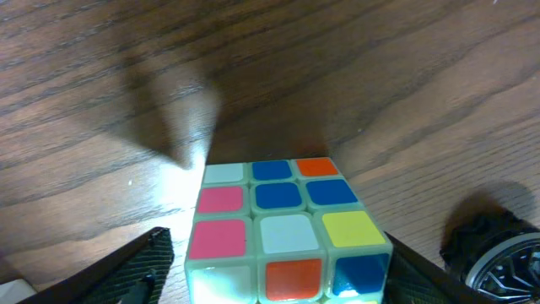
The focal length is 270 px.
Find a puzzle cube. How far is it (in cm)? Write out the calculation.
Pixel: (291, 252)
Edges: (257, 259), (326, 255)
Apparent size = √((326 - 257)² + (259 - 255)²) = 69 px
Physical size ≈ 1.8 cm
Depth = focal length · physical size / apparent size = 270 · 1.8 / 69 = 7.0 cm
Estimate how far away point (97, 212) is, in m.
0.122
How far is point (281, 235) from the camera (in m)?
0.078
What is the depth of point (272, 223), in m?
0.083
